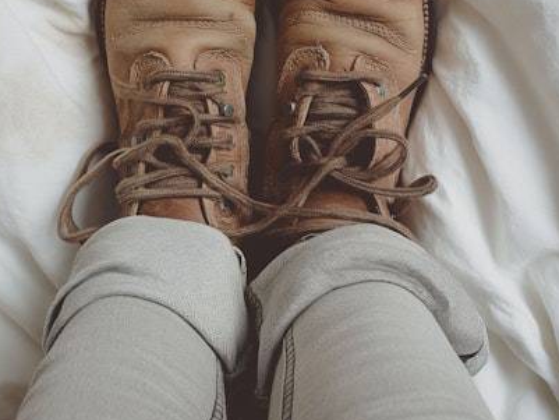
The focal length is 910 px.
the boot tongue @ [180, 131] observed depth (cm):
61.6
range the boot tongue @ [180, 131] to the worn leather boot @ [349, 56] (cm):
12.7
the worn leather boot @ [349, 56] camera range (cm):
63.0
